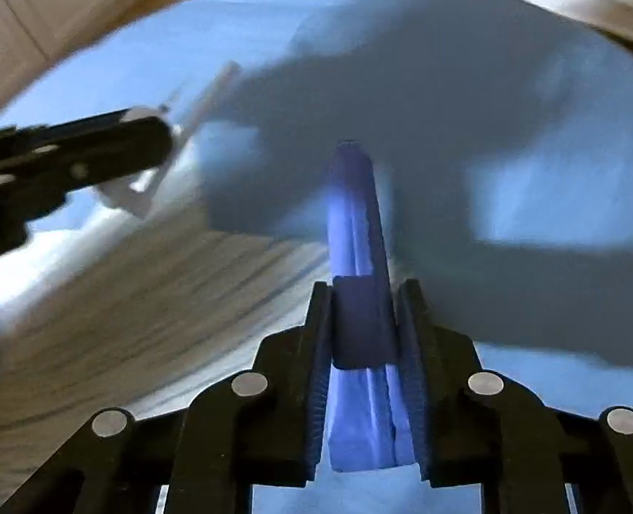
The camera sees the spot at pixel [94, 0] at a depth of 161.5 centimetres.
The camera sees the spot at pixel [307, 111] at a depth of 18.9 centimetres.
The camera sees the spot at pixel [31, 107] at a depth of 29.2 centimetres.
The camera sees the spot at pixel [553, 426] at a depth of 6.5 centimetres.
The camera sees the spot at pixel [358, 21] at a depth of 20.5 centimetres.
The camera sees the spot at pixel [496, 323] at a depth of 12.2 centimetres.
